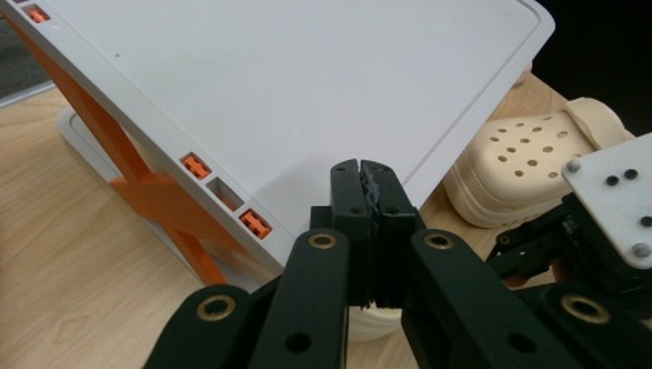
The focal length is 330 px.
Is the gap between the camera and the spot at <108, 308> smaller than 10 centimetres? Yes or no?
no
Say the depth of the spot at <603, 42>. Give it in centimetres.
56.1 centimetres
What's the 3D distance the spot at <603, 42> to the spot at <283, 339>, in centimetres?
74.8 centimetres
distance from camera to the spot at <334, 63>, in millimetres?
147 millimetres
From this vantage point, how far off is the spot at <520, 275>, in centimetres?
21.1 centimetres
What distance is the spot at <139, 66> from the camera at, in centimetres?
11.9 centimetres
